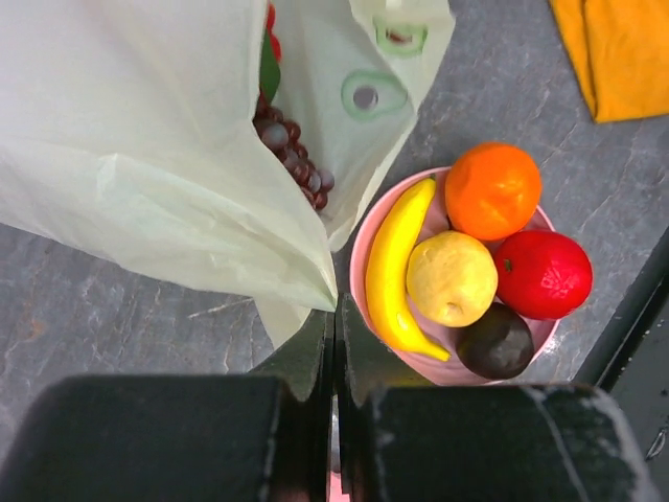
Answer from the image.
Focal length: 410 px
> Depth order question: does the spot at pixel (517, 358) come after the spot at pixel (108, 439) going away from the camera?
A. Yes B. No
A. Yes
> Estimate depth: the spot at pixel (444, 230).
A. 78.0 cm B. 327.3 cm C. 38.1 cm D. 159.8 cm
C. 38.1 cm
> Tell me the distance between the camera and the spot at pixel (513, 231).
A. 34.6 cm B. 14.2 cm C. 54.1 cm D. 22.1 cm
A. 34.6 cm
